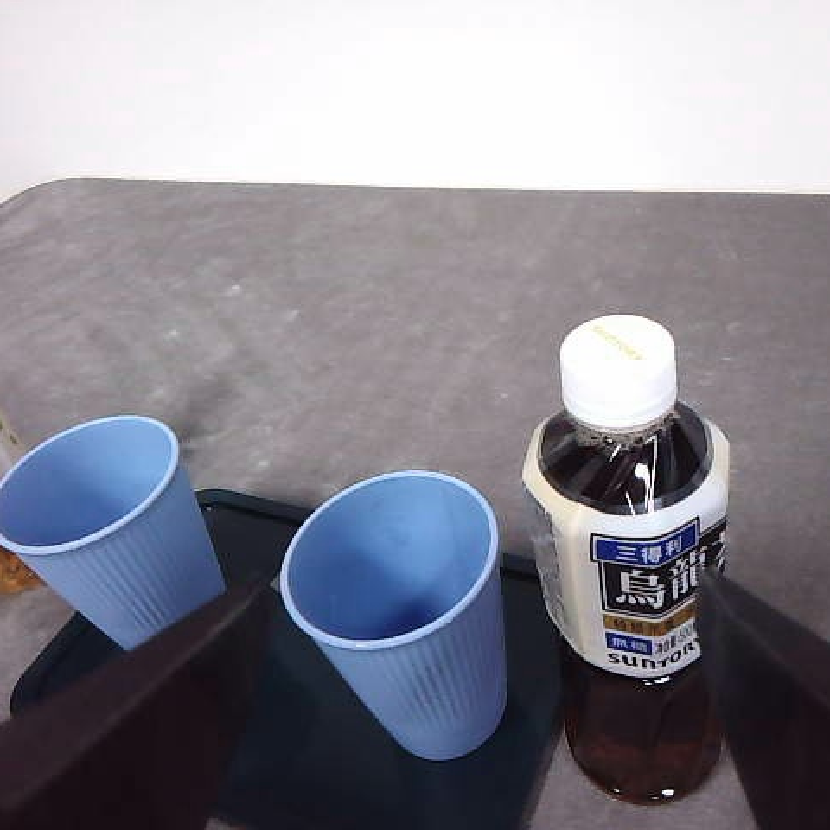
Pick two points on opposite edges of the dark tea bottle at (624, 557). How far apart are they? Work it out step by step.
True size ≈ 5.6 cm
Edge pixels: (537, 555), (726, 561)
Apparent size = √((726 − 537)² + (561 − 555)²) = 189 px
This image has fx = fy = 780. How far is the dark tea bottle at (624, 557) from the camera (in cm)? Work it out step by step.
Distance from the camera = focal length × true size / apparent size = 780 × 5.6 / 189 = 23.1 cm
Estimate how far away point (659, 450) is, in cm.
21.2
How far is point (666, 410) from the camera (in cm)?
20.7
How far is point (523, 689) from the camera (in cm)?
35.4
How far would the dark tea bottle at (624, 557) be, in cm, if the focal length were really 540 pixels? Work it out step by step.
Distance from the camera = focal length × true size / apparent size = 540 × 5.6 / 189 = 16.0 cm
